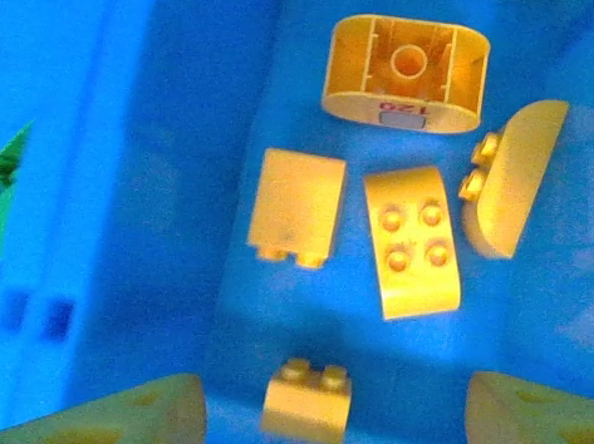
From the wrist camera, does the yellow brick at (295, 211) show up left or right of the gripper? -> left
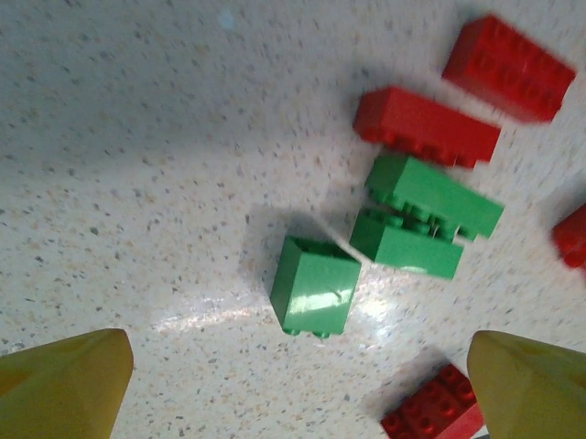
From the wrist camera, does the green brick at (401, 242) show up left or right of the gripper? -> right
